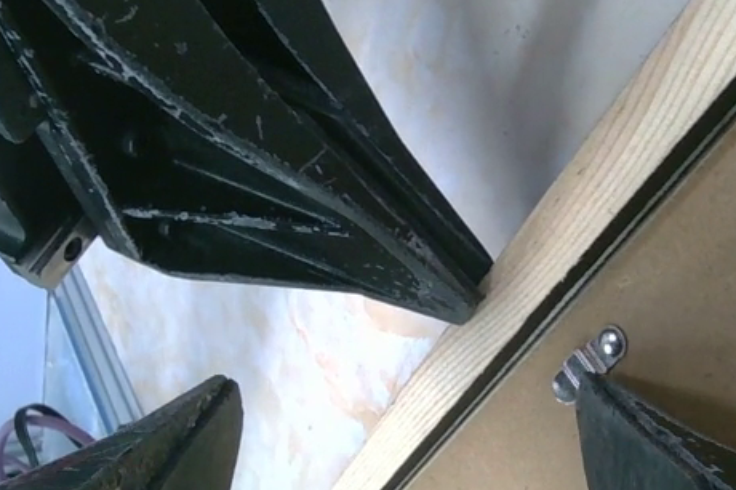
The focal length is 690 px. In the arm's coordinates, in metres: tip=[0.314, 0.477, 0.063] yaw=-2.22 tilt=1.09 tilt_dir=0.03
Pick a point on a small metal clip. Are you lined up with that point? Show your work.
Small metal clip: pixel (594, 359)
Spot straight below the gripper: (496, 371)
Error right in the picture ~ 0.024 m
Error up in the picture ~ 0.006 m
Picture right, in the arm's axes = (cos(yaw), sin(yaw)) = (cos(-2.22), sin(-2.22)) = (-0.605, -0.797)
Picture up, in the arm's axes = (-sin(yaw), cos(yaw)) = (0.797, -0.605)
Move = error right * picture right + error up * picture up = 0.024 * (-0.605, -0.797) + 0.006 * (0.797, -0.605) = (-0.010, -0.023) m
Target = tip + move = (0.314, 0.477) + (-0.010, -0.023) = (0.304, 0.454) m
Length of the move = sqrt((-0.010)**2 + (-0.023)**2) = 0.025 m
Lined up (within 0.02 m)? 0.025 >= 0.02, so no
